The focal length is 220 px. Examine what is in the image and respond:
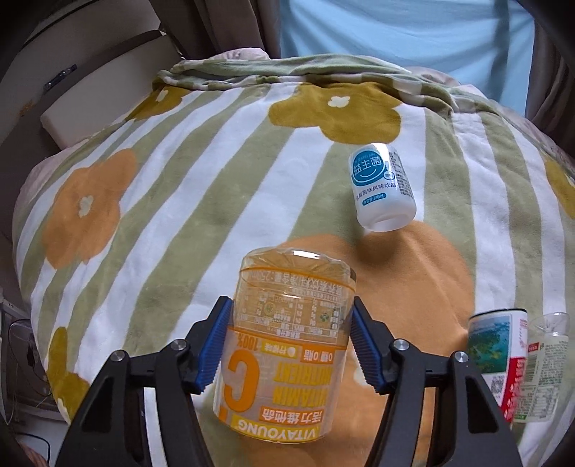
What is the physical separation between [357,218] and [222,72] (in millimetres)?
595

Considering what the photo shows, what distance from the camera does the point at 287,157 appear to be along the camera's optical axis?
294 millimetres

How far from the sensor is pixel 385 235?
215 millimetres

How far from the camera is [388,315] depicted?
0.175 m

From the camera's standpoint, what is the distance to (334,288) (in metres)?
0.094

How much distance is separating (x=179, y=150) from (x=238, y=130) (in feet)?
0.388

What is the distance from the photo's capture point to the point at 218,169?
0.307m

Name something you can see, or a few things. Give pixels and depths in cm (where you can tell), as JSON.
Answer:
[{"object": "clear cup", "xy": [284, 345]}, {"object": "white bottle", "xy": [383, 190], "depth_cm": 17.8}, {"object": "blanket", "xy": [201, 187], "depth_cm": 29.5}]

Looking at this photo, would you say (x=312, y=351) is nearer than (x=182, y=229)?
Yes

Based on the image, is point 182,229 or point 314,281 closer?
point 314,281

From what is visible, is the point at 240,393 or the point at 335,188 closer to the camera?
the point at 240,393

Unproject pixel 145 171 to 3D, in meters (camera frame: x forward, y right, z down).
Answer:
(0.339, -0.269, -0.140)

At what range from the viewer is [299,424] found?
0.228 feet

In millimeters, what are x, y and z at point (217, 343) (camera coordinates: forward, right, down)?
(85, -30, 42)

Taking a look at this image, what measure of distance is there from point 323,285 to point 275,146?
10.89 inches

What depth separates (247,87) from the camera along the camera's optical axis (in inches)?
17.48

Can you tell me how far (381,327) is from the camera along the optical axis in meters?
0.086

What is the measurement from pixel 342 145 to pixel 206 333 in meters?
0.297
